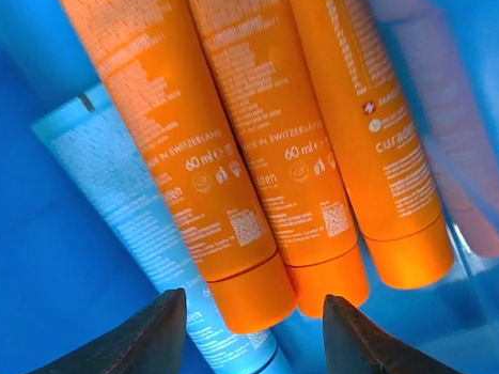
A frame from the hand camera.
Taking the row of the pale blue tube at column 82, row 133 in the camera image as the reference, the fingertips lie below it.
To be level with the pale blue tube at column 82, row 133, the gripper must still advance 6 cm.
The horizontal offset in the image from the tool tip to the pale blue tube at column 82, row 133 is 6 cm left.
